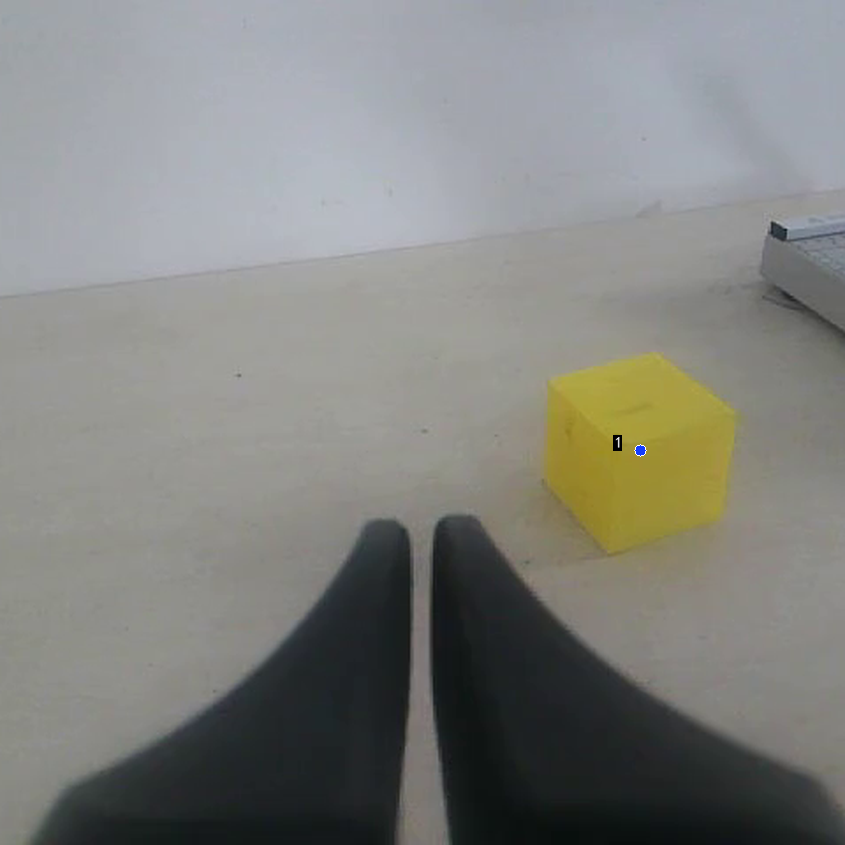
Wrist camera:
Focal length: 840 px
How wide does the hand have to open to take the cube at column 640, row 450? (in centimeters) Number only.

9.2

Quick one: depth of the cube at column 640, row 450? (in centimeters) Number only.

36.1

